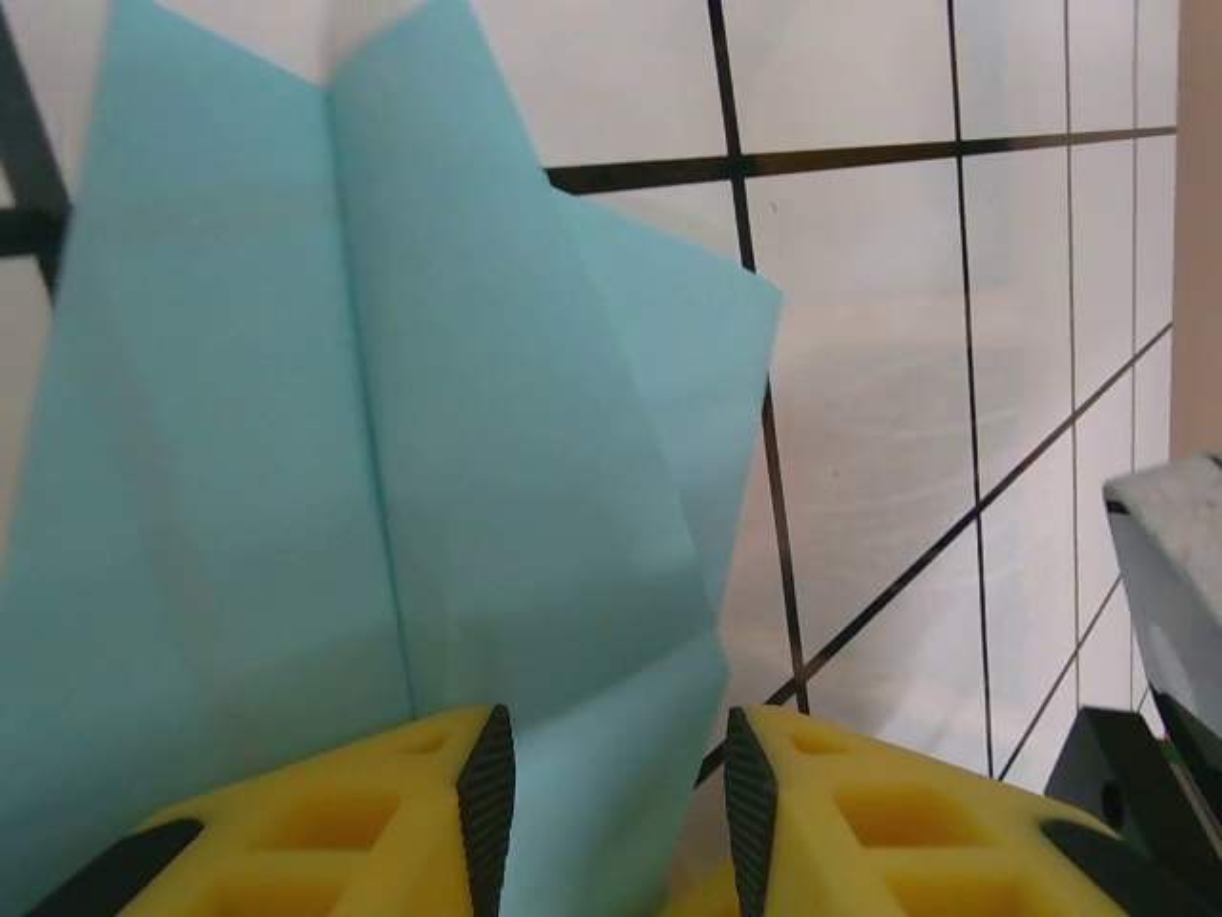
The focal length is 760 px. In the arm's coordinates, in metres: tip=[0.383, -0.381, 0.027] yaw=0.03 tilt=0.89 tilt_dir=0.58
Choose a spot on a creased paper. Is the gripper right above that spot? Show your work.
Creased paper: at (382, 421)
Going straight down, the gripper lands at: (534, 705)
Offset right in the image: about -0.023 m
Offset up in the image: about 0.039 m
Image right, in the arm's axes = (cos(yaw), sin(yaw)) = (cos(0.03), sin(0.03)) = (1.000, 0.030)
Image up, in the arm's axes = (-sin(yaw), cos(yaw)) = (-0.030, 1.000)
Move = offset right * image right + offset up * image up = -0.023 * (1.000, 0.030) + 0.039 * (-0.030, 1.000) = (-0.024, 0.038) m
New position = tip + move = (0.383, -0.381) + (-0.024, 0.038) = (0.359, -0.343) m
Length of the move = sqrt((-0.024)^2 + 0.038^2) = 0.045 m
Lined up (within 0.02 m)? 0.045 >= 0.02, so no
